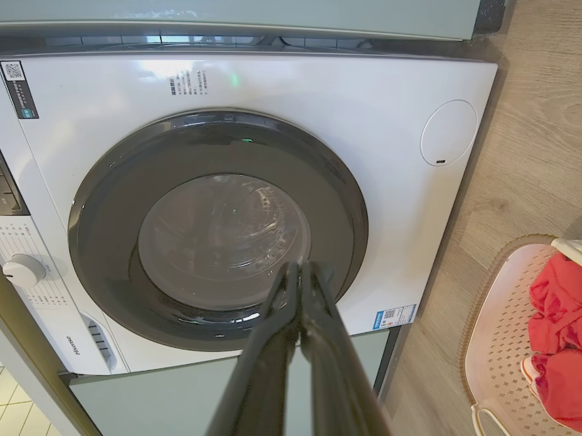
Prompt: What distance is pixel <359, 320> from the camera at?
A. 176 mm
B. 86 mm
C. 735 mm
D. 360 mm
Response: C

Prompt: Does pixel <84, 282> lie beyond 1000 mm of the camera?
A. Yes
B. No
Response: B

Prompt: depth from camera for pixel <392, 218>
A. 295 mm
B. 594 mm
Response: B

